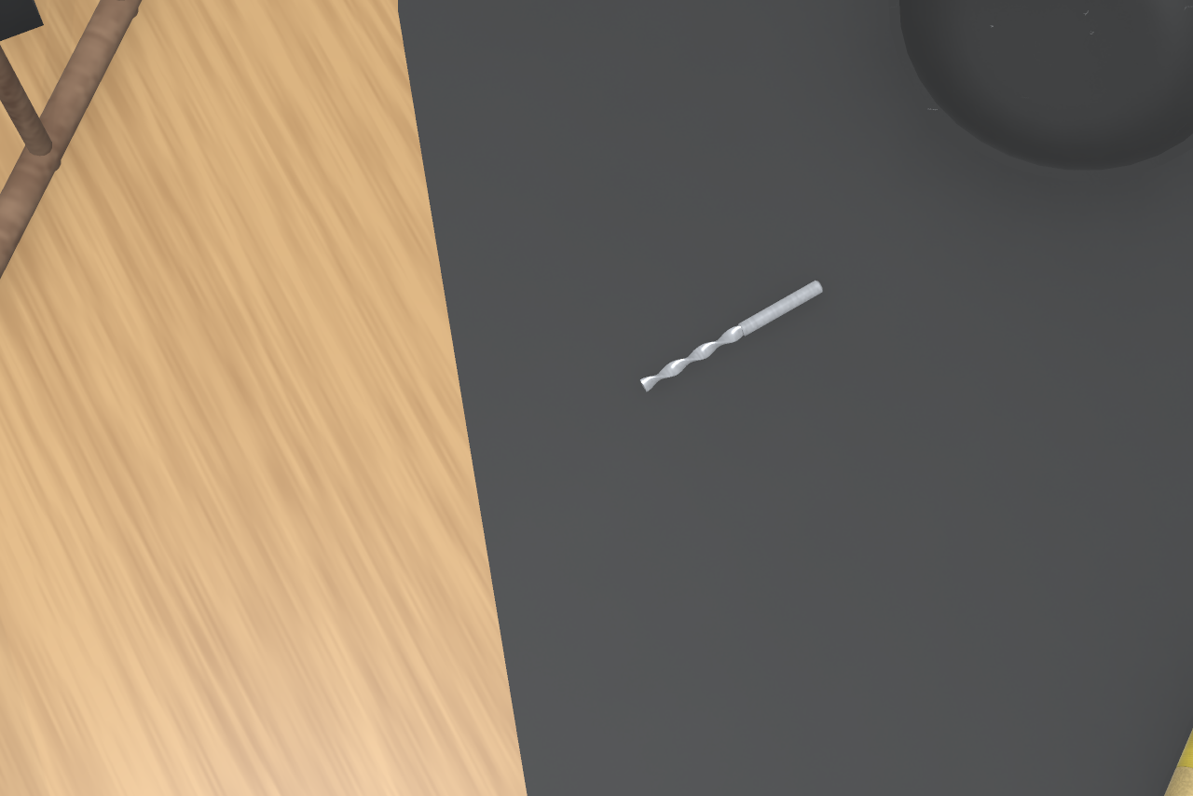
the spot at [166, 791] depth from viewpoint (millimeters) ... 570
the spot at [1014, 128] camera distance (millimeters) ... 624
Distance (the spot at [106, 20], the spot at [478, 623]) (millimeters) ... 201
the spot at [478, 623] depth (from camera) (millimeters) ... 584
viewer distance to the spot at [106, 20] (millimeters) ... 626
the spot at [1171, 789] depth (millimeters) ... 559
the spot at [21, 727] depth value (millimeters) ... 575
